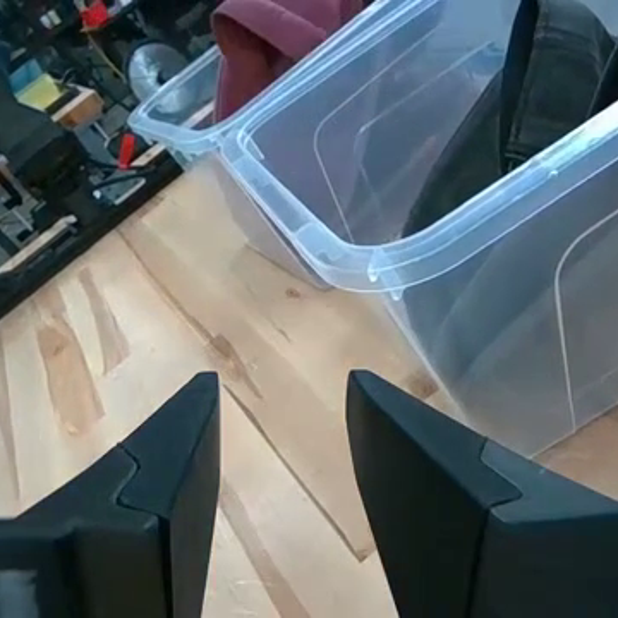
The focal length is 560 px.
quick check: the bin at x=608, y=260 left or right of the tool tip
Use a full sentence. The bin at x=608, y=260 is positioned to the gripper's right.
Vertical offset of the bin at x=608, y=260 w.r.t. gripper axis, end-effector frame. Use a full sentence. In the gripper frame, the vertical correction needed to align with the bin at x=608, y=260 is 0.4 centimetres up.
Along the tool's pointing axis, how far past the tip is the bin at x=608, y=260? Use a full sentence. The remaining forward travel before the fingers are even with the bin at x=608, y=260 is 8.7 centimetres.
